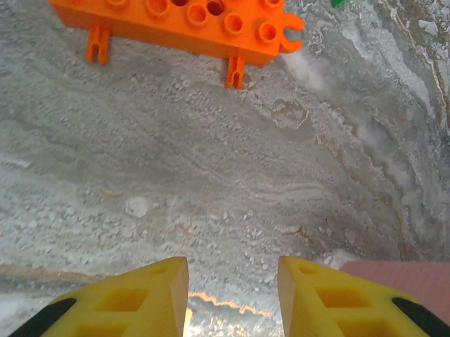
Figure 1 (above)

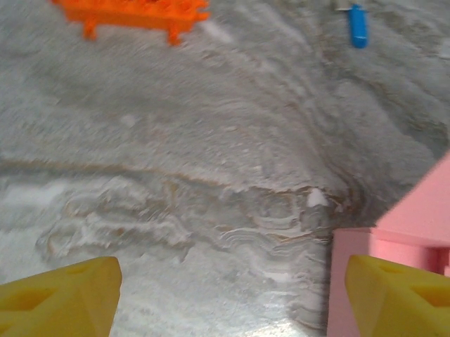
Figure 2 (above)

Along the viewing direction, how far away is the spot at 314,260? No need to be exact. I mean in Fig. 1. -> 16 centimetres
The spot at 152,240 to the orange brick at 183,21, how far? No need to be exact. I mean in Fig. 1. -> 10 centimetres
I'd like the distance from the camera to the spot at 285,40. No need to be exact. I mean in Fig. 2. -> 27 centimetres
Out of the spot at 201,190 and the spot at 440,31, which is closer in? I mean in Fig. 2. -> The spot at 201,190
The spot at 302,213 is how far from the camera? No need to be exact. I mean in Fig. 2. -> 25 centimetres
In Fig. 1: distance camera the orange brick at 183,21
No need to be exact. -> 12 centimetres
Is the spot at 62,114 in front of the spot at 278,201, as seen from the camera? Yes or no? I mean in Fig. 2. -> Yes
